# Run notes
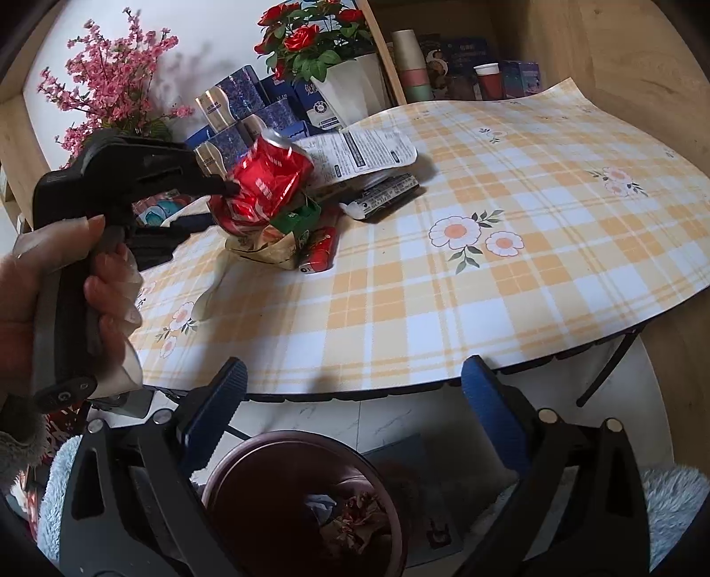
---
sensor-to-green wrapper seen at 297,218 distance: 8 inches.
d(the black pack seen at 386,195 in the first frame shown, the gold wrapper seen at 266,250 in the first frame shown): 4 inches.
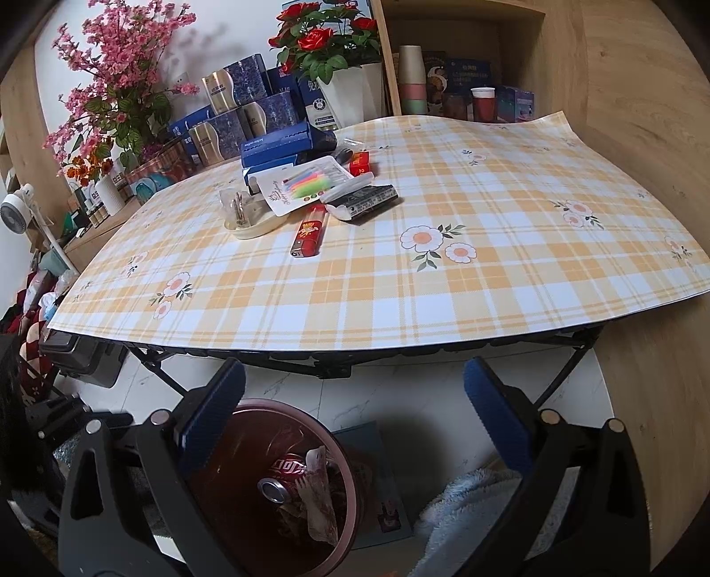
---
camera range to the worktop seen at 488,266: 8 inches.
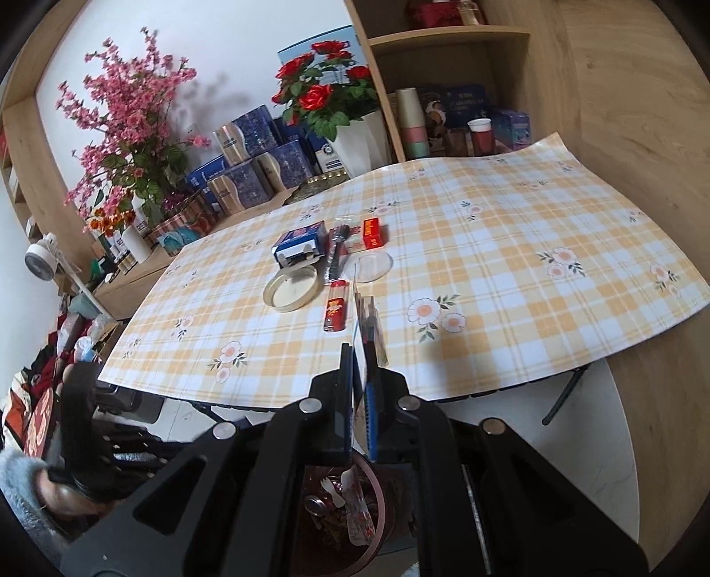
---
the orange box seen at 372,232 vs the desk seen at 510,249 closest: The desk.
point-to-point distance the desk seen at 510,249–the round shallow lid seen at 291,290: 13 inches.
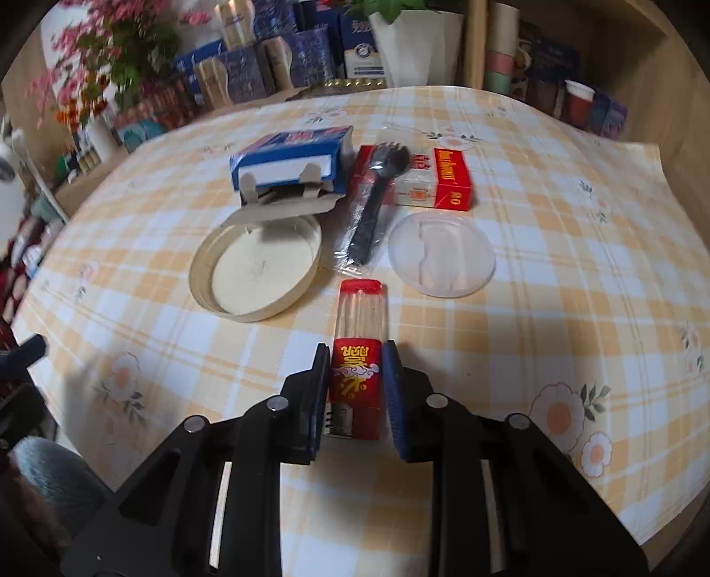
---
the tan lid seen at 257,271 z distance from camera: 7 inches.
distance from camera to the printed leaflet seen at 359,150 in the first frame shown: 10 inches.
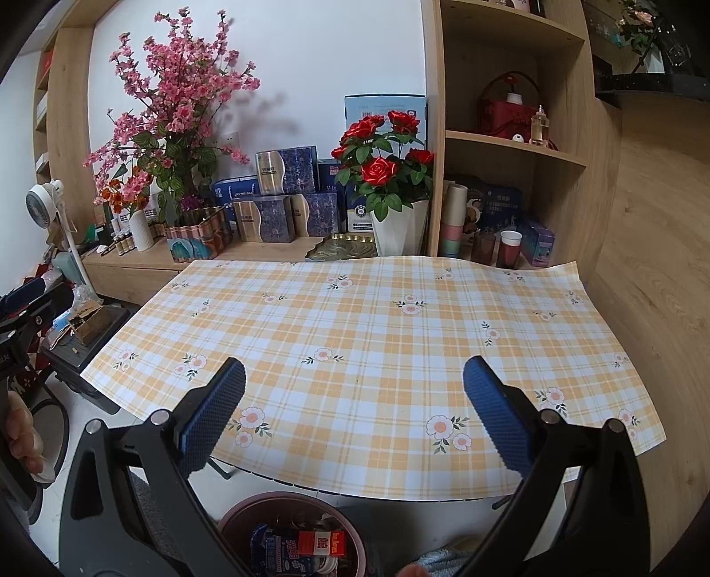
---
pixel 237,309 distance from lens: 23 inches.
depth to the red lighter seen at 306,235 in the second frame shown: 10 inches.
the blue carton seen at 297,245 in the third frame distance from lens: 16 inches.
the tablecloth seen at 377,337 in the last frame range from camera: 19 inches.
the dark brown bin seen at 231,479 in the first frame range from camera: 11 inches.
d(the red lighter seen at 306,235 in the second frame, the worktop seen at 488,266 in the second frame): 7 inches.
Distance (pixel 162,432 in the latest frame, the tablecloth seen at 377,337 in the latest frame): 18 inches.
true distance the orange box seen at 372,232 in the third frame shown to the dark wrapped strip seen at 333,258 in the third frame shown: 3 inches.
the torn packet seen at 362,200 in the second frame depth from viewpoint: 10 inches.
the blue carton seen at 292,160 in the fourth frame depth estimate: 6 inches.
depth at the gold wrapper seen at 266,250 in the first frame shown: 8 inches.
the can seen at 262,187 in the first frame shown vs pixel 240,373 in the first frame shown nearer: Pixel 240,373 in the first frame shown.
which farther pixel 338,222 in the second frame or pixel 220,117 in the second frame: Pixel 220,117 in the second frame.
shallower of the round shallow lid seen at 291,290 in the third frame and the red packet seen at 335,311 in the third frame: The red packet.
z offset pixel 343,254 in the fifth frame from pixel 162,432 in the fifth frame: 31 inches.
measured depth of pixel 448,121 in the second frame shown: 21 inches.
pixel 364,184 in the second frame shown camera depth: 11 inches.
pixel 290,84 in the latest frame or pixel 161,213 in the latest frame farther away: Pixel 161,213 in the latest frame.
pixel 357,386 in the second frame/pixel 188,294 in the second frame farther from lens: Pixel 357,386 in the second frame.
